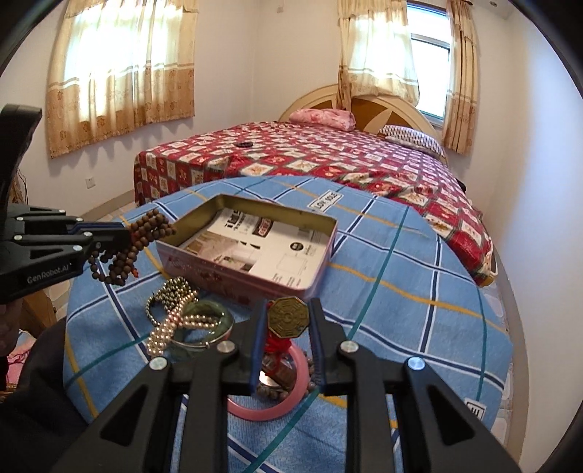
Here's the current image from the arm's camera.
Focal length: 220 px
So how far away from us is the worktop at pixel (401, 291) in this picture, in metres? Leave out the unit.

0.240

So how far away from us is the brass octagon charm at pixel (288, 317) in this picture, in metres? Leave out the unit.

0.107

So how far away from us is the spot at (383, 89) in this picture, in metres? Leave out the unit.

1.615

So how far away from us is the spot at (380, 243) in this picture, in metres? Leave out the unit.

0.322

